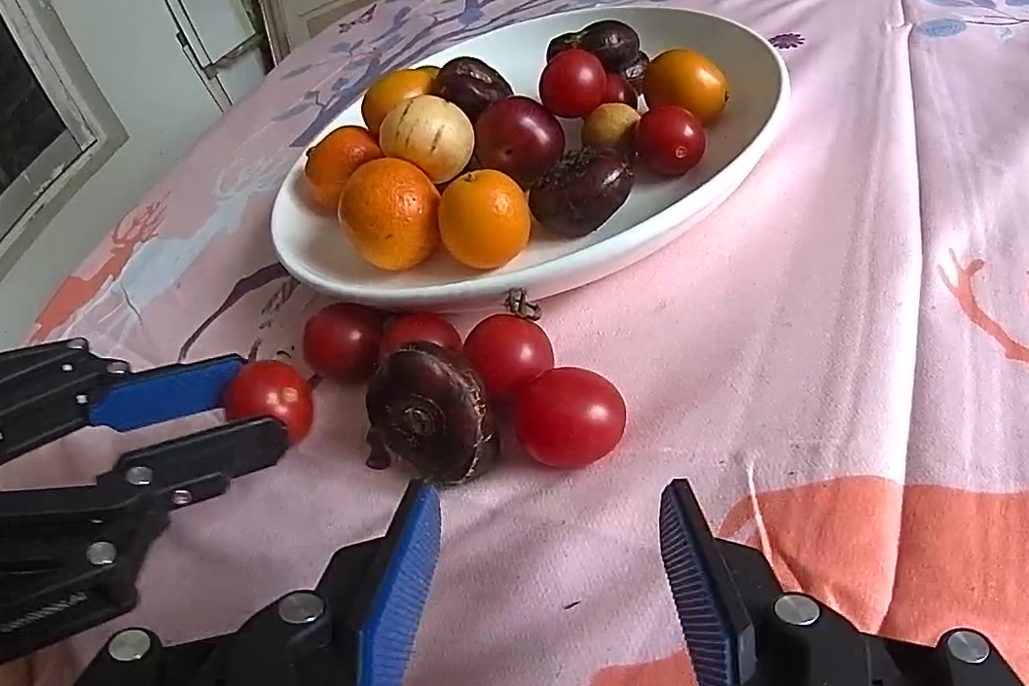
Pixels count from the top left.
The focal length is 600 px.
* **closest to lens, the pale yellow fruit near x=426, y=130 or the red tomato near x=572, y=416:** The red tomato.
